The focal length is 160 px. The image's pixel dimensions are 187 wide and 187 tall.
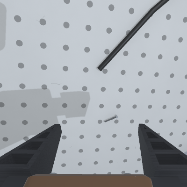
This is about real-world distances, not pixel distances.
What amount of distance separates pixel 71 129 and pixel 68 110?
0.096 feet

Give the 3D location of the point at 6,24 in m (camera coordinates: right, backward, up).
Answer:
(-0.090, -0.174, 0.071)

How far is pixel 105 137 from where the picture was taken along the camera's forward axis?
237 mm

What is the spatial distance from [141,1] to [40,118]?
0.630 ft

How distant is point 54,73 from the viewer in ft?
0.643

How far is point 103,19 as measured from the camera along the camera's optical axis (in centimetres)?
18.1

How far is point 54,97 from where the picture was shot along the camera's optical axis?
206mm

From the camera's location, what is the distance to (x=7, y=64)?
18.7 centimetres

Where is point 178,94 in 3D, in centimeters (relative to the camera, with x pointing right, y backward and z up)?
(12.9, -22.6, -0.2)

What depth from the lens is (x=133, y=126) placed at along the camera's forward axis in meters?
0.236

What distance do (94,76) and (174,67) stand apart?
0.115 m

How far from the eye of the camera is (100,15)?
17.9 cm

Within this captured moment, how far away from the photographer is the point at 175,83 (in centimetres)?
21.9

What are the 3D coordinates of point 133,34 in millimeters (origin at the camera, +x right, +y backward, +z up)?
(49, -184, 71)

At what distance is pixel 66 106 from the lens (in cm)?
21.2
